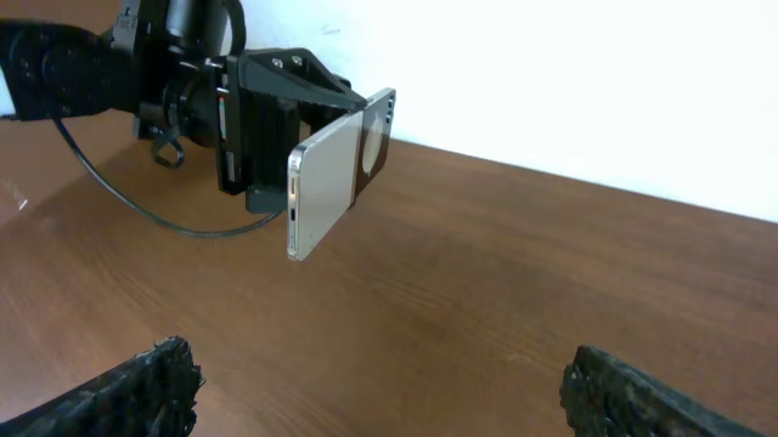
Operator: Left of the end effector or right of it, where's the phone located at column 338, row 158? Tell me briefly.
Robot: From what I can see, left.
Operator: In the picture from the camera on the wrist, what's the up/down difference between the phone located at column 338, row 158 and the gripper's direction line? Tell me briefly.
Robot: About 0.3 centimetres up.
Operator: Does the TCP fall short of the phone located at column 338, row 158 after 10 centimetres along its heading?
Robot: Yep.
